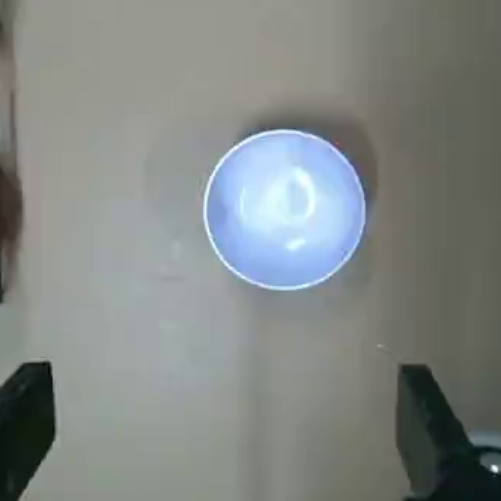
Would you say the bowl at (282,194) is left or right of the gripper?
Right, no doubt.
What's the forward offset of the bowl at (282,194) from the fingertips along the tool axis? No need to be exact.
Approx. 15 inches.
